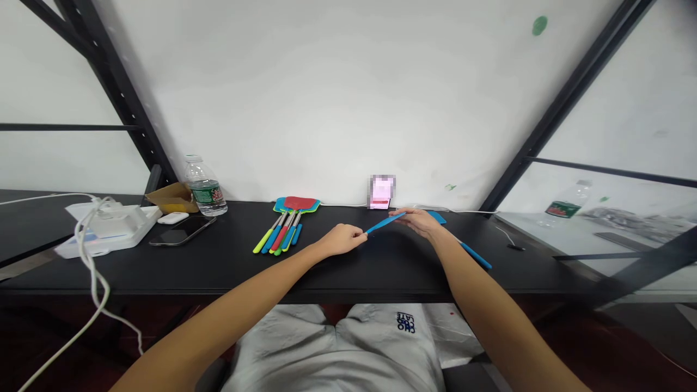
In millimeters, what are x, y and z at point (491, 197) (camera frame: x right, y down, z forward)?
(539, 4, 668)

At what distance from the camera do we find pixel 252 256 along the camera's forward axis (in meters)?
0.376

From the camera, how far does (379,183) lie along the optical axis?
601 millimetres

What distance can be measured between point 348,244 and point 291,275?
0.127 metres

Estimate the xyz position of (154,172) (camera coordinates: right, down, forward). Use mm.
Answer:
(-598, -97, 526)

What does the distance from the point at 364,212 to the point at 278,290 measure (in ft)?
1.472

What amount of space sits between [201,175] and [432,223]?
60.0cm

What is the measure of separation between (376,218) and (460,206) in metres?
0.353

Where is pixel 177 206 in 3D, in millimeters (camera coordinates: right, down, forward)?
(-508, 37, 506)

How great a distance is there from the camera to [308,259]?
1.050 feet

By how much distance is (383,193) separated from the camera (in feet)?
2.017

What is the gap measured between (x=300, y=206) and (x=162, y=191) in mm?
408

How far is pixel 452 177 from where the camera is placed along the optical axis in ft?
2.097

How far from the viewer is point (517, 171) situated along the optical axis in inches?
23.48

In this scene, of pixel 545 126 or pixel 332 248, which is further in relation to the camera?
pixel 545 126

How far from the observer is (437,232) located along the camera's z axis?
38.2 centimetres

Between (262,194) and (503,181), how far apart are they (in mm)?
881

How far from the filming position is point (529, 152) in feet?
1.841

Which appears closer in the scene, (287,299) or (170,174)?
(287,299)

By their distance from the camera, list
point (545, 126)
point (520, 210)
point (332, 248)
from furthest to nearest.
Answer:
point (520, 210), point (545, 126), point (332, 248)

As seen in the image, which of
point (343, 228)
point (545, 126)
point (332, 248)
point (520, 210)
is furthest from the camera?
point (520, 210)

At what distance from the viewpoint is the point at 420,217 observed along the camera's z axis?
16.46 inches

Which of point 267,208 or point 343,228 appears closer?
point 343,228
